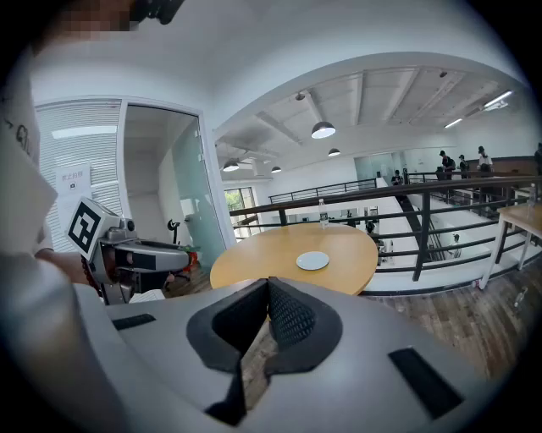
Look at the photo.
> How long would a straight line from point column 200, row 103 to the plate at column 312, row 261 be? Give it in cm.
214.0 cm
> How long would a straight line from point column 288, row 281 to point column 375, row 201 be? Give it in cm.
629.4 cm
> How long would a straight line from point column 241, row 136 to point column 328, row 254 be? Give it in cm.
479.8 cm
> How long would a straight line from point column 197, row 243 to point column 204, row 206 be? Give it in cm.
72.8 cm
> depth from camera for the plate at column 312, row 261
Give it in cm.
55.6 cm
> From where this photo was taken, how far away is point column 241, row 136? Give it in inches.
162.5 in
